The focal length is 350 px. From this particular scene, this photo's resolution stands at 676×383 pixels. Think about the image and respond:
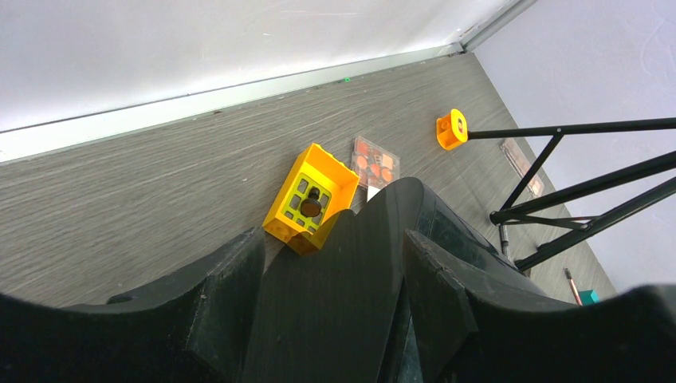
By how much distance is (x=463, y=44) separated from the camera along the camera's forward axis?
0.805 m

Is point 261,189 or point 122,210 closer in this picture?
point 122,210

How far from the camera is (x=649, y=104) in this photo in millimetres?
643

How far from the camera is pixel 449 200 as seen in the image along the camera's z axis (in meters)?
0.514

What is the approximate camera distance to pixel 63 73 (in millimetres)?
232

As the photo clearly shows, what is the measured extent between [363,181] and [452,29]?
1.479ft

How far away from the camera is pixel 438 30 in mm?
626

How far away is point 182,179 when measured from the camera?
293 mm

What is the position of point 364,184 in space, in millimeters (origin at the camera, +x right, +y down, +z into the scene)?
(32, -10, 408)

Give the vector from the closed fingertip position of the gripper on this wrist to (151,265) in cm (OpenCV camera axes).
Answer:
(-13.7, 3.6, 10.7)

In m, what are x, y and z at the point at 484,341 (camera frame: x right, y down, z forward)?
(0.029, 0.029, 0.067)

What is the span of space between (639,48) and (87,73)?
2.767ft

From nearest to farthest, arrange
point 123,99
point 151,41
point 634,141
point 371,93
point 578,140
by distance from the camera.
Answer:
1. point 151,41
2. point 123,99
3. point 371,93
4. point 634,141
5. point 578,140

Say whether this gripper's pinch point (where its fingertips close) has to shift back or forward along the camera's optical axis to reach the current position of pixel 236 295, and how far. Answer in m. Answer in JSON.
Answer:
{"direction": "back", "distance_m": 0.042}

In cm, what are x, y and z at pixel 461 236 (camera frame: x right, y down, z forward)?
(6.7, 2.3, 18.5)

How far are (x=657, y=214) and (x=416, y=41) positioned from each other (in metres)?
0.606

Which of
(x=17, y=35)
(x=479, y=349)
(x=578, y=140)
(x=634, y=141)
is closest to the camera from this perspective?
(x=479, y=349)

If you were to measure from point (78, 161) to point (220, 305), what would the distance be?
9.15 inches

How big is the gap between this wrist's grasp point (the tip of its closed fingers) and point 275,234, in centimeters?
18.0

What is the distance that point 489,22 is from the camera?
2.475 feet

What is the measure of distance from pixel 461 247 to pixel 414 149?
346 mm

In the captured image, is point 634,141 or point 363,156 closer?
point 363,156

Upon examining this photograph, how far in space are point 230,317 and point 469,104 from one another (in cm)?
68.1

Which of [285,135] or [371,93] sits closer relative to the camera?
[285,135]

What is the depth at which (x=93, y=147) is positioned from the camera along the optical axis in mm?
262

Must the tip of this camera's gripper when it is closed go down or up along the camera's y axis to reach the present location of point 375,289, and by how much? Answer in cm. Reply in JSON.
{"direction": "down", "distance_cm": 2.7}

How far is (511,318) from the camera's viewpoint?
0.056 metres
